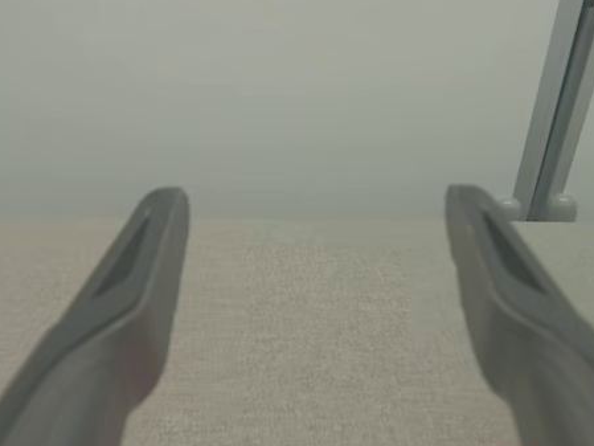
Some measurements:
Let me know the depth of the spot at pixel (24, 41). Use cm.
Looks like 62.2cm.
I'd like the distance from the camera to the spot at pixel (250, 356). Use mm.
Roughly 324mm from the viewpoint.
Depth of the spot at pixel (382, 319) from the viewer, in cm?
Its depth is about 35.5cm.
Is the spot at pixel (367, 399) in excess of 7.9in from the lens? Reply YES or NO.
YES.
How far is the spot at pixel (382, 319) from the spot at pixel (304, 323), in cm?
Estimated: 4.3cm.
